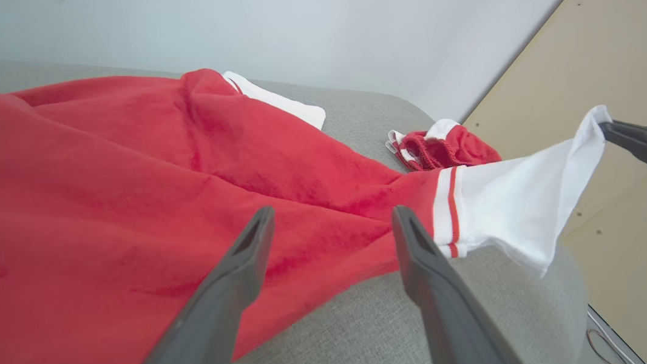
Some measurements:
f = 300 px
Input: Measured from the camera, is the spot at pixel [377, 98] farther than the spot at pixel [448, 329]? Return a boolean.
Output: True
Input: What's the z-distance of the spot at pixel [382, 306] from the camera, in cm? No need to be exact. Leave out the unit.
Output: 21
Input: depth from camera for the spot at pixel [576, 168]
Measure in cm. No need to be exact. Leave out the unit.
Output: 16
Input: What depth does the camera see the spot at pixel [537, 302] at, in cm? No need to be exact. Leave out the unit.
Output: 31
